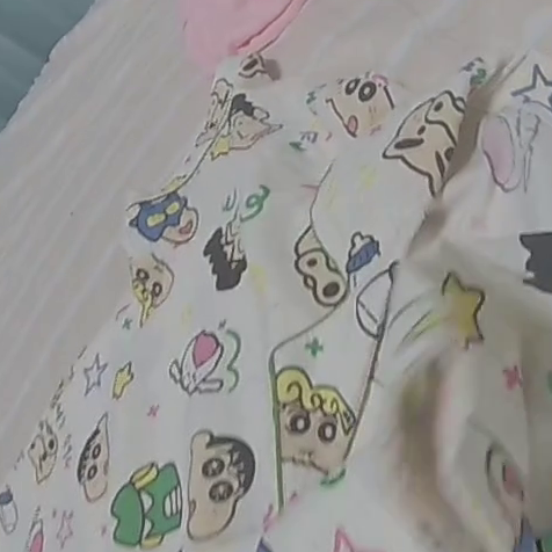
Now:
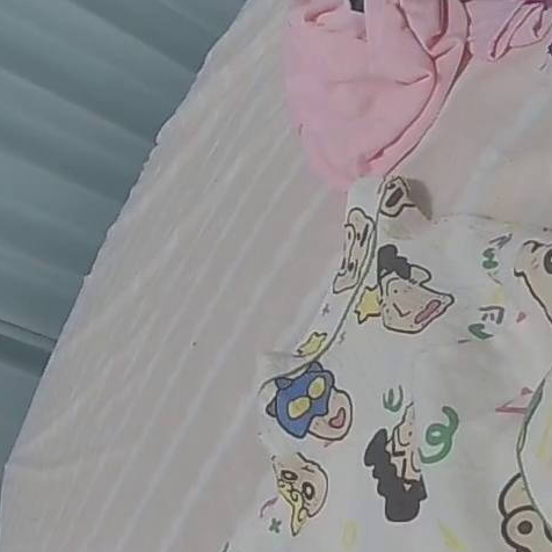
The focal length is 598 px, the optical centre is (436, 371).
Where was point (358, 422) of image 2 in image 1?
[202, 227]
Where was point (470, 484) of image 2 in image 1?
[273, 234]
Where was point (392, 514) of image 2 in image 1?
[221, 286]
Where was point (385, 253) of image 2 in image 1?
[236, 100]
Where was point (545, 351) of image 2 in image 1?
[338, 145]
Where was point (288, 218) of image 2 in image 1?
[166, 99]
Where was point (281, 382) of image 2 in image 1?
[144, 204]
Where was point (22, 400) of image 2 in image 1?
out of view
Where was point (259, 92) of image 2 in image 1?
[154, 6]
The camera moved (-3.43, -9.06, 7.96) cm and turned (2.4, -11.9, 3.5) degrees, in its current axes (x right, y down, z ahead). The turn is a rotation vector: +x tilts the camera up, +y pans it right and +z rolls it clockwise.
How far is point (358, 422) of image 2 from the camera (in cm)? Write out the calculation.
Match in image 1: (202, 227)
Lens distortion: too large to triangulate
Estimated depth ≈ 28.7 cm
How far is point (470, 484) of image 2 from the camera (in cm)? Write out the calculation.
Match in image 1: (273, 234)
Lens distortion: too large to triangulate
Estimated depth ≈ 21.3 cm
